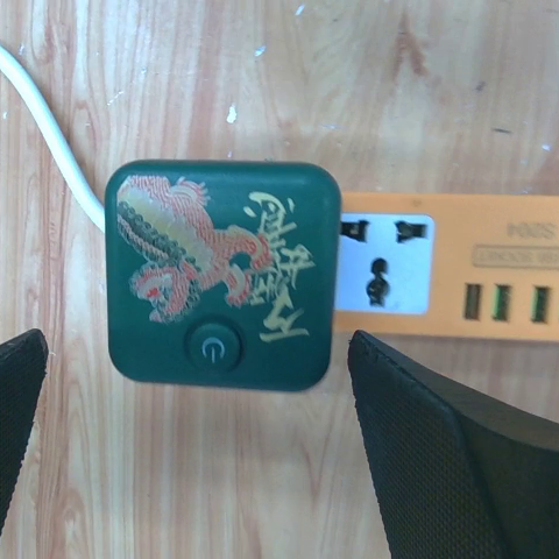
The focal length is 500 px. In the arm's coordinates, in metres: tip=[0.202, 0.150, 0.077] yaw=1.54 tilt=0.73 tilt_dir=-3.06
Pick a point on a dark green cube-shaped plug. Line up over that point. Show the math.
Dark green cube-shaped plug: at (221, 226)
Where the gripper would land: (195, 342)
Gap right in the image: about 0.010 m
Gap up in the image: about 0.035 m
Image right, in the arm's axes = (cos(yaw), sin(yaw)) = (cos(1.54), sin(1.54)) = (0.031, 1.000)
Image up, in the arm's axes = (-sin(yaw), cos(yaw)) = (-1.000, 0.031)
Move = gap right * image right + gap up * image up = 0.010 * (0.031, 1.000) + 0.035 * (-1.000, 0.031) = (-0.035, 0.011) m
Goal = tip + move = (0.202, 0.150) + (-0.035, 0.011) = (0.167, 0.161) m
Length of the move = sqrt((-0.035)^2 + 0.011^2) = 0.037 m
Lined up before the move (within 0.02 m)? 0.037 >= 0.02, so no
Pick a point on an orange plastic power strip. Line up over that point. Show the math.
Orange plastic power strip: at (465, 264)
Where the gripper would land: (195, 342)
Gap right in the image: about 0.087 m
Gap up in the image: about 0.021 m
Image right, in the arm's axes = (cos(yaw), sin(yaw)) = (cos(1.54), sin(1.54)) = (0.031, 1.000)
Image up, in the arm's axes = (-sin(yaw), cos(yaw)) = (-1.000, 0.031)
Move = gap right * image right + gap up * image up = 0.087 * (0.031, 1.000) + 0.021 * (-1.000, 0.031) = (-0.018, 0.088) m
Goal = tip + move = (0.202, 0.150) + (-0.018, 0.088) = (0.184, 0.238) m
Length of the move = sqrt((-0.018)^2 + 0.088^2) = 0.090 m
Lined up before the move (within 0.02 m)? 0.090 >= 0.02, so no
